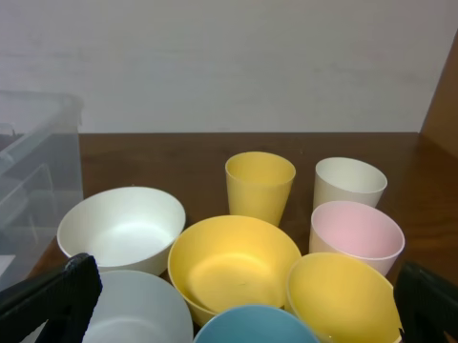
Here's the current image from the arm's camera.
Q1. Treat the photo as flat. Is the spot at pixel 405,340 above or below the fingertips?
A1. Below.

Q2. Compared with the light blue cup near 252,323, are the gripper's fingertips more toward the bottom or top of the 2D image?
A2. Top.

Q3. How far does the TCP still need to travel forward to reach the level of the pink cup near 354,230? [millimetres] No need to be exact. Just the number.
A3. 184

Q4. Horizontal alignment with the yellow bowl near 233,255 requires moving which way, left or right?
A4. left

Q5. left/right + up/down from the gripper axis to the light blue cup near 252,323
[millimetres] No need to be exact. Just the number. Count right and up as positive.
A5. [6, -97]

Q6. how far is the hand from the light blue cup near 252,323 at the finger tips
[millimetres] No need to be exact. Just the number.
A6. 116

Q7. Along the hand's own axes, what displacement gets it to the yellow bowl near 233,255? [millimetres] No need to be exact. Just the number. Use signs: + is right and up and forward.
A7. [-11, -151, 193]

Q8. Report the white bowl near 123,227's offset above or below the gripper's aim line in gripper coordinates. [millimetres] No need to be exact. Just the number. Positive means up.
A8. -136

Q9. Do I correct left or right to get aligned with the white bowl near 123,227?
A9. left

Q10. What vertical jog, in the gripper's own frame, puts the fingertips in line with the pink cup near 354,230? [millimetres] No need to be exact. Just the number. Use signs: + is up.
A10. -110

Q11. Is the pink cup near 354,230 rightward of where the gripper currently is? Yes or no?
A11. Yes.

